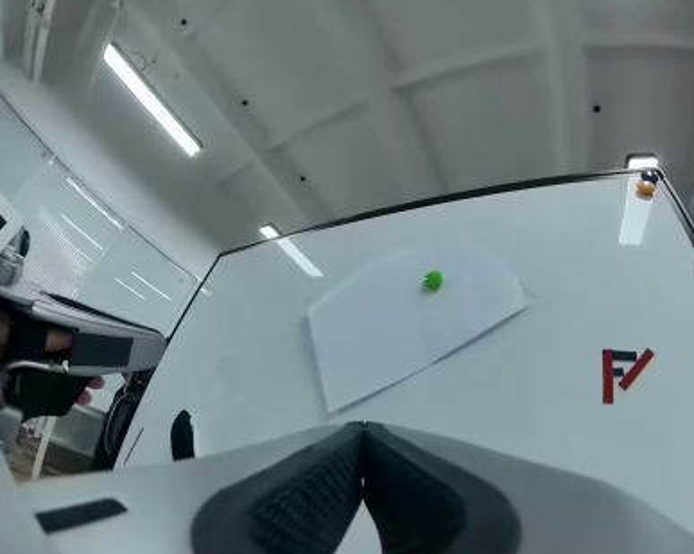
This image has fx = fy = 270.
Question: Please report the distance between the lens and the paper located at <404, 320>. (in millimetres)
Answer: 376

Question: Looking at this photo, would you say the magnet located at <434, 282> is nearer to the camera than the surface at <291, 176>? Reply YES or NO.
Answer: YES

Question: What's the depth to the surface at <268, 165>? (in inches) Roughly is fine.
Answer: 124

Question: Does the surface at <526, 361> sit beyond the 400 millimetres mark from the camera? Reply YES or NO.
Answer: NO

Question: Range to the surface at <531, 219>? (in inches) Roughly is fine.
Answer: 14

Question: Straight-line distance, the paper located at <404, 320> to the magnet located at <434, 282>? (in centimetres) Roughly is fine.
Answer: 7

